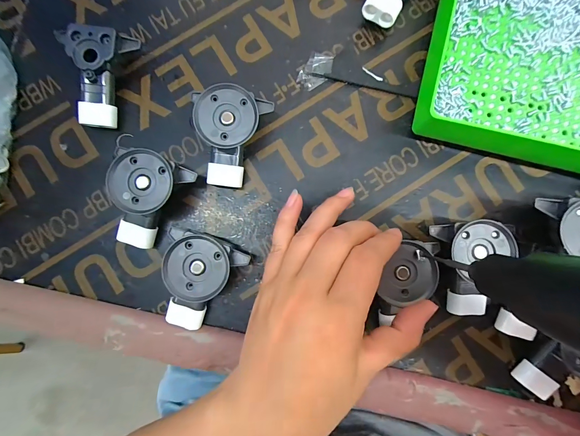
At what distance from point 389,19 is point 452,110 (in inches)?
3.17

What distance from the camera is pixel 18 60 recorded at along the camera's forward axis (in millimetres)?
218

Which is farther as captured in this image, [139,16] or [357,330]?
[139,16]

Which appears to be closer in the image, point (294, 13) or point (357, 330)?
point (357, 330)

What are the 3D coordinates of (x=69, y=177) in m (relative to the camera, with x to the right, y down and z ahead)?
(-0.168, -0.031, 0.209)

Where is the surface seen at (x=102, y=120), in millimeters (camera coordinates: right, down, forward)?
(-137, -71, 200)

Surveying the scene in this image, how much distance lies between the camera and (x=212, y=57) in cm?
21.6

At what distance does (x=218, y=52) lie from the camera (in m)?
0.22

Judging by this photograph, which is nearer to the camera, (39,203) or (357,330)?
(357,330)

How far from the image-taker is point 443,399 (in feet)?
0.63

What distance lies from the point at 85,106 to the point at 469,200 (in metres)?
0.29

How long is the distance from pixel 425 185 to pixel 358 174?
0.05 m

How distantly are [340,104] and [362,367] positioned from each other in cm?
18.2

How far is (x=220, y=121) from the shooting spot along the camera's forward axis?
186 mm

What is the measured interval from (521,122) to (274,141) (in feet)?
0.59

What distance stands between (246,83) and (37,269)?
0.681 ft

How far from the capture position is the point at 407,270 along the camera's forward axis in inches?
7.18

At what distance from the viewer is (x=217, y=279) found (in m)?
0.18

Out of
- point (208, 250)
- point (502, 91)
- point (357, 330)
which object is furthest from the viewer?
point (502, 91)

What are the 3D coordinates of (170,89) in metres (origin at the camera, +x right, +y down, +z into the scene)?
(-0.093, -0.100, 0.214)

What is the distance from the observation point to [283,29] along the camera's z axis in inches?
8.55

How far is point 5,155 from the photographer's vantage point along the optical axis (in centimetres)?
20.8

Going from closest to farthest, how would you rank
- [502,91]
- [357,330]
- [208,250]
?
1. [357,330]
2. [208,250]
3. [502,91]
